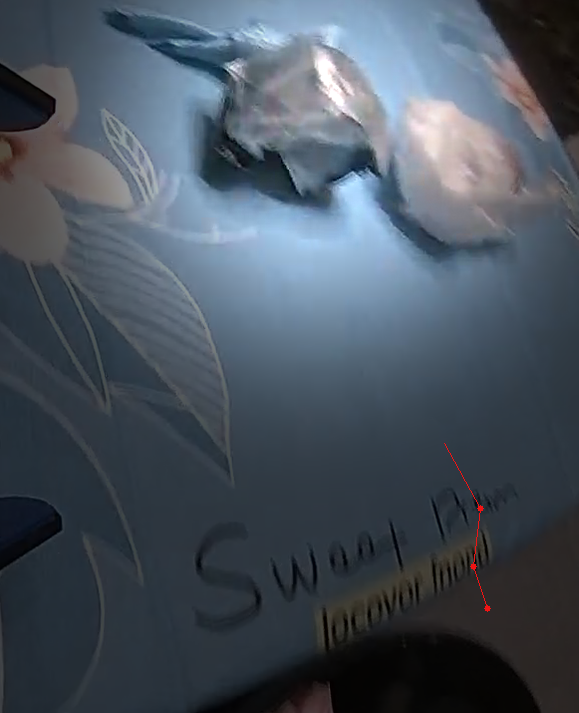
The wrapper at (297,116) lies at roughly 21.6 cm from the camera.
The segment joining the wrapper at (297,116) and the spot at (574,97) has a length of 189.0 cm.
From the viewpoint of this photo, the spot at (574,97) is 169.5 cm away.
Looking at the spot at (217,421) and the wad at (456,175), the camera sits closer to the spot at (217,421).
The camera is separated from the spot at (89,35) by 22.2 cm.
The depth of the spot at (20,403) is 15.7 cm.
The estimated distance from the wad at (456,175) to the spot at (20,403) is 22.0 cm.
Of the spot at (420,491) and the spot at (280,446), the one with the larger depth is the spot at (420,491).
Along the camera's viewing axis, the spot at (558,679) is 97.8 cm out.
